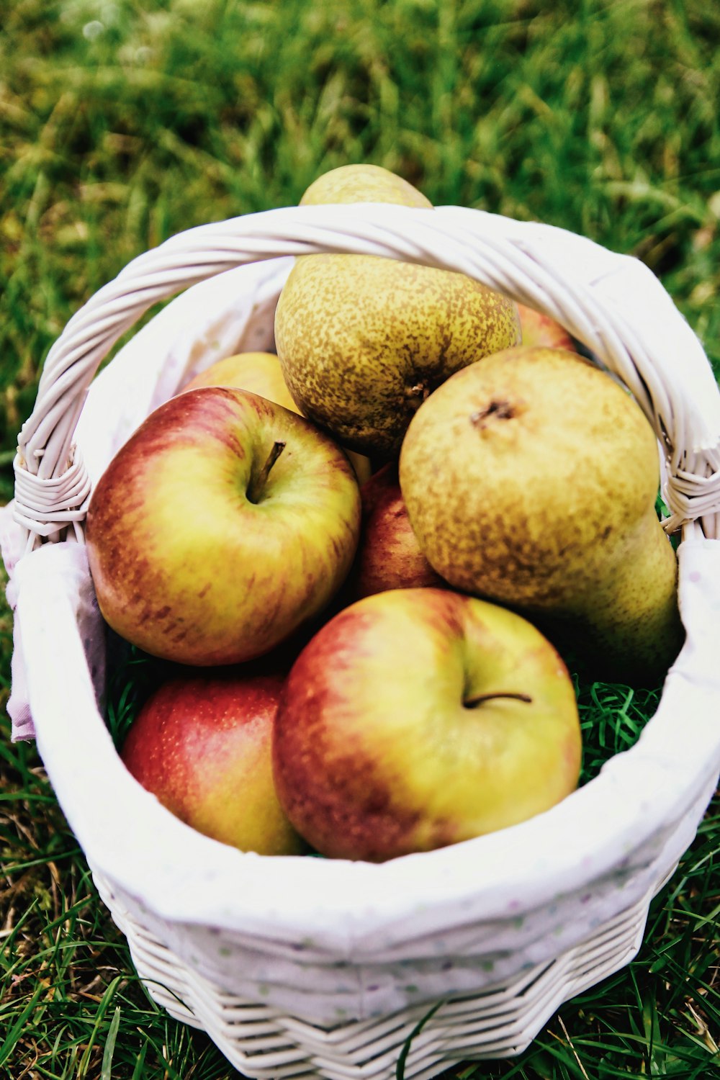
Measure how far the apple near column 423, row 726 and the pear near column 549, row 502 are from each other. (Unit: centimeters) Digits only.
6.4
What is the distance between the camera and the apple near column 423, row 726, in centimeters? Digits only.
33.9
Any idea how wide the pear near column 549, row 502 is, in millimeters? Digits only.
65
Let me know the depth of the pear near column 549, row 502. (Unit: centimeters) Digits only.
35.3
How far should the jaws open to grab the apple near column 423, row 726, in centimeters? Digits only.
7.5
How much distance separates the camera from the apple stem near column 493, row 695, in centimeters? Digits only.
35.5
